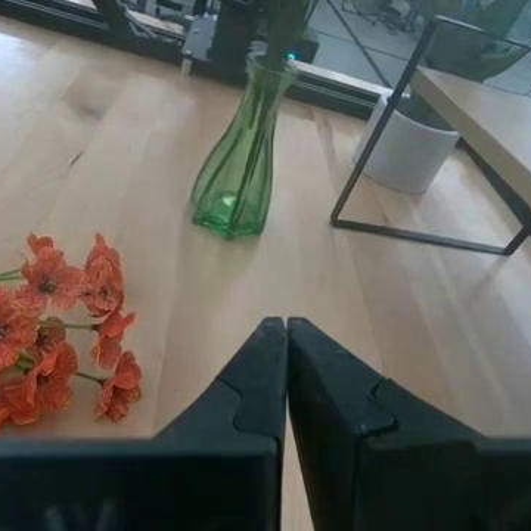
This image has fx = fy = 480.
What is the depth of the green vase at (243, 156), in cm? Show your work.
Physical span ≈ 12.2 cm
Endpoints: (220, 233), (271, 70)
Span in pixels = √((271 - 220)² + (233 - 70)²) = 171 px
Distance from the camera = focal length · physical span / span in pixels = 480 · 12.2 / 171 = 34.2 cm
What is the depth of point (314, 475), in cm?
8.6
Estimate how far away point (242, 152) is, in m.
0.34
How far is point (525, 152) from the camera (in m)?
0.26
